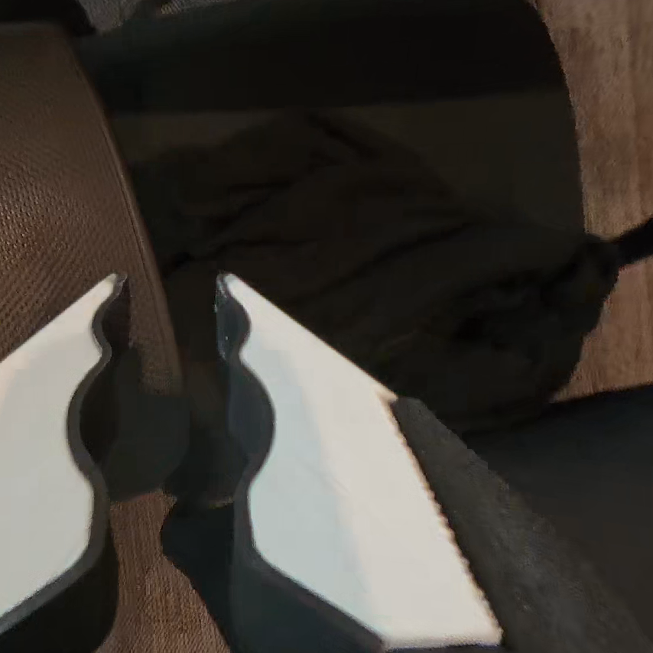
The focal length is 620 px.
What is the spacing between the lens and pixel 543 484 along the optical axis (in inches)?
17.18

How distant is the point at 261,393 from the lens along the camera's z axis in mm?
100

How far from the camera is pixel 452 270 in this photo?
0.475 m

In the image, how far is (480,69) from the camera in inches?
25.74

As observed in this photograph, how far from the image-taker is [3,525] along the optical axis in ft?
0.220

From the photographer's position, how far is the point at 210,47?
557 millimetres

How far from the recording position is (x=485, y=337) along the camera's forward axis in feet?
1.664
